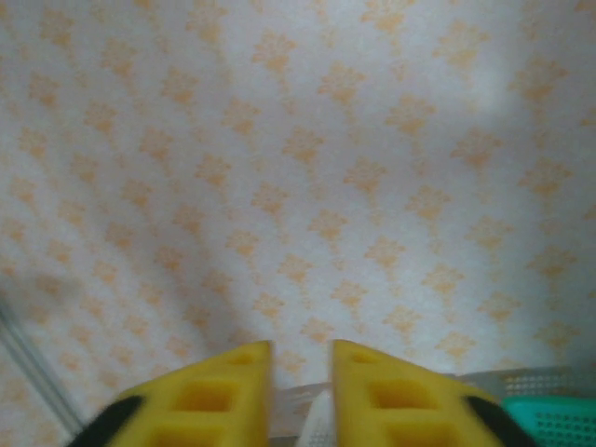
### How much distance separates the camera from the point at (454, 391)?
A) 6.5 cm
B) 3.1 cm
A

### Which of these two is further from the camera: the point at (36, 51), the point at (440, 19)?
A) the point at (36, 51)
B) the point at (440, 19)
A

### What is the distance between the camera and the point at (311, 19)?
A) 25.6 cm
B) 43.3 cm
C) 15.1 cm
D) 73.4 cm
B

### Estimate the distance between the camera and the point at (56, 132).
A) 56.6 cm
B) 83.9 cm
A

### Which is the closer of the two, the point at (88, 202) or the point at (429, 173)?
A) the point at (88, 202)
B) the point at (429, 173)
B

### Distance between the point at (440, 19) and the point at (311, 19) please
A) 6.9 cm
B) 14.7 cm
B

